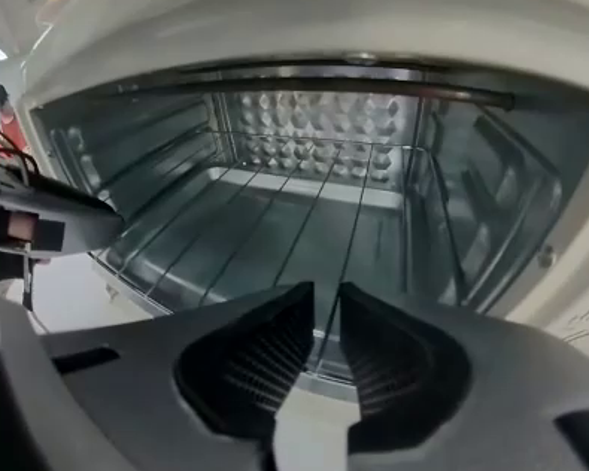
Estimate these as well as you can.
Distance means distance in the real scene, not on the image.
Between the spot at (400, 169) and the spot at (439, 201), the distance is 14.6 cm.
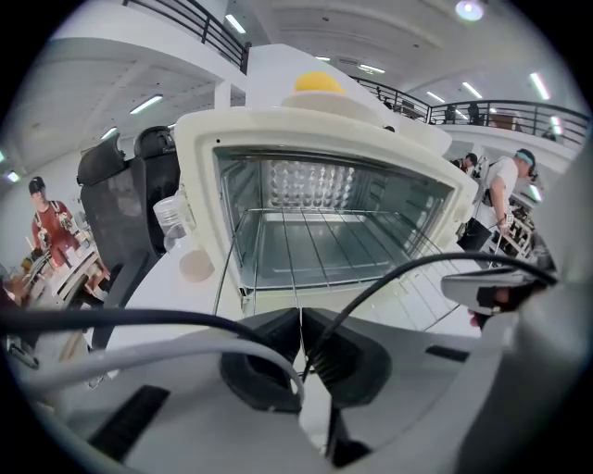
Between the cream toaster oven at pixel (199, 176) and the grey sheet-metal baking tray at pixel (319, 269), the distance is 21.1 cm.
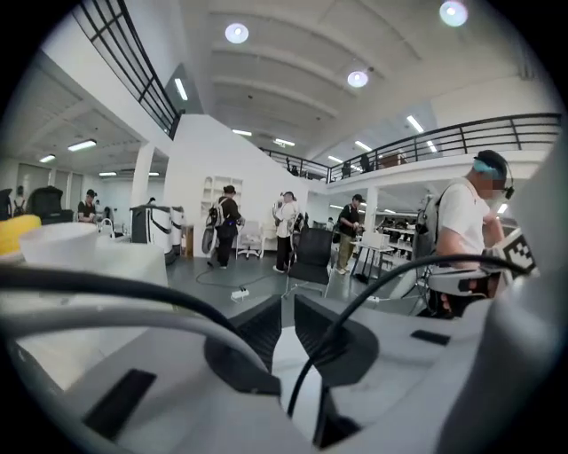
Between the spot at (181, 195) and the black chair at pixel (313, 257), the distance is 326.3 cm.
